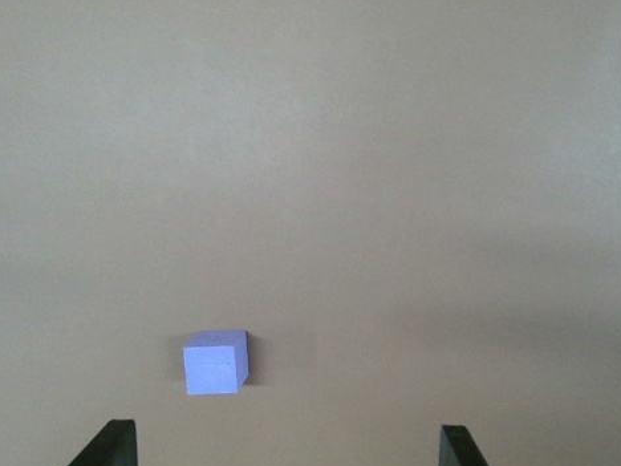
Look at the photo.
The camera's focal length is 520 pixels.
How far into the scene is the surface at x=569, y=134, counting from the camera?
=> Approx. 22.7 inches
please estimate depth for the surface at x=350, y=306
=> Approx. 24.7 inches
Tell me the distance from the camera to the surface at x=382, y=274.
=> Approx. 24.3 inches
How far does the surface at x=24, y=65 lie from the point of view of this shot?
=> Approx. 25.0 inches
